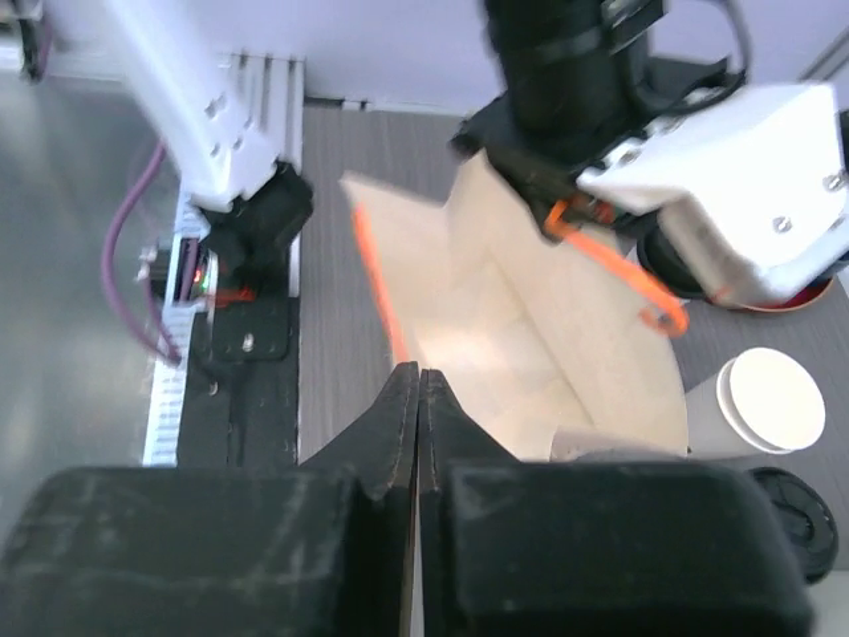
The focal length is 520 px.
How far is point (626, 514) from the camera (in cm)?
3.3
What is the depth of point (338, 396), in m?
0.50
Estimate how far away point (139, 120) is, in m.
0.59
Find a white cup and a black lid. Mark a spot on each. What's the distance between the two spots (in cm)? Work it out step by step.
White cup: at (762, 405), depth: about 43.0 cm
Black lid: at (805, 518), depth: about 40.1 cm
Difference in the image plane: about 8.4 cm
Depth difference = 43.0 - 40.1 = 2.9 cm
Distance = sqrt(difference in the image plane^2 + depth difference^2) = sqrt(8.4^2 + 2.9^2) = 8.9 cm
